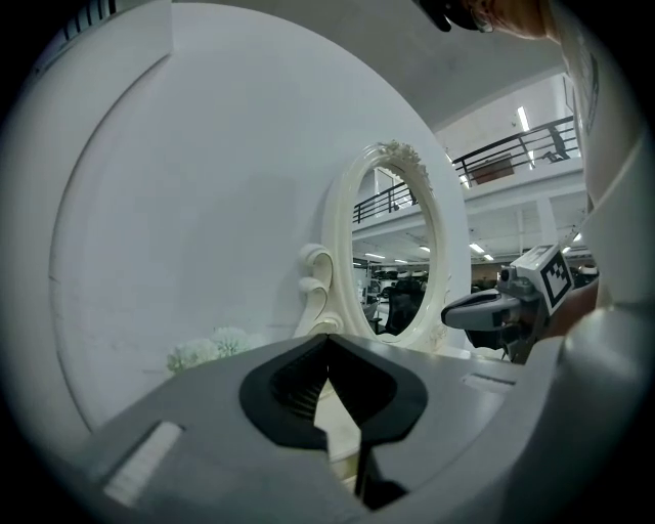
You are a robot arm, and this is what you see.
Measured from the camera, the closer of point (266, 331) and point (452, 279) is point (266, 331).
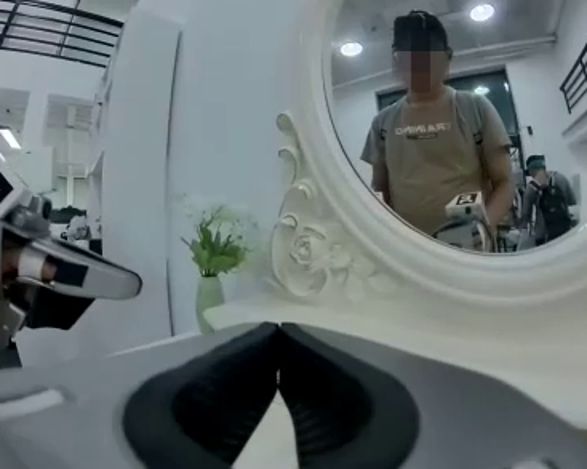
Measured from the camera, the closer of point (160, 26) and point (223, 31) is point (223, 31).
